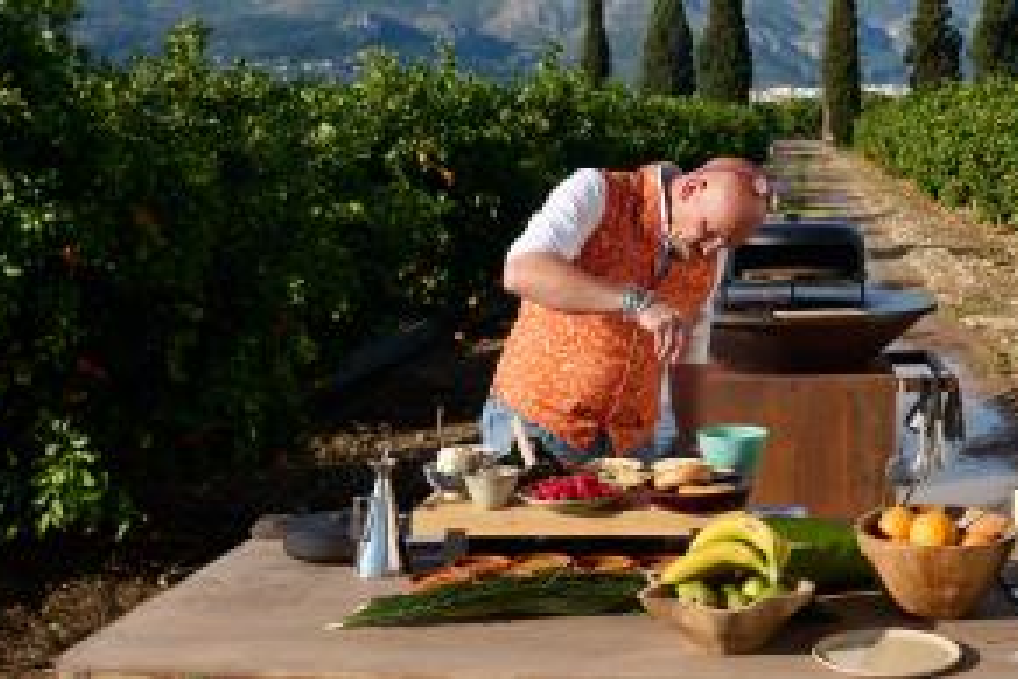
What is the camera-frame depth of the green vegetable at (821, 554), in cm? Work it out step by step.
Edges: (765, 519), (875, 585)
Real size parallel to the image plane ~ 26.1 cm
Size in the image = sqrt((875 - 765)**2 + (585 - 519)**2) = 128 px
Focal length ~ 1650 px
Depth = focal length * real size / size in the image = 1650 * 26.1 / 128 = 336.4 cm
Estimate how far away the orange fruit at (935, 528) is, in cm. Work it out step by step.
Edges: (908, 528), (957, 528)
Real size parallel to the image plane ~ 9.4 cm
Size in the image = 957 - 908 = 49 px
Depth = focal length * real size / size in the image = 1650 * 9.4 / 49 = 316.5 cm
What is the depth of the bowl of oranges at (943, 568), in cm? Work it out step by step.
Edges: (856, 532), (1006, 561)
Real size parallel to the image plane ~ 29.0 cm
Size in the image = sqrt((1006 - 856)**2 + (561 - 532)**2) = 153 px
Depth = focal length * real size / size in the image = 1650 * 29.0 / 153 = 312.7 cm
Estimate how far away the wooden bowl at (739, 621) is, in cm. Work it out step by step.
Edges: (638, 597), (813, 596)
Real size parallel to the image plane ~ 31.4 cm
Size in the image = sqrt((813 - 638)**2 + (597 - 596)**2) = 175 px
Depth = focal length * real size / size in the image = 1650 * 31.4 / 175 = 296.1 cm
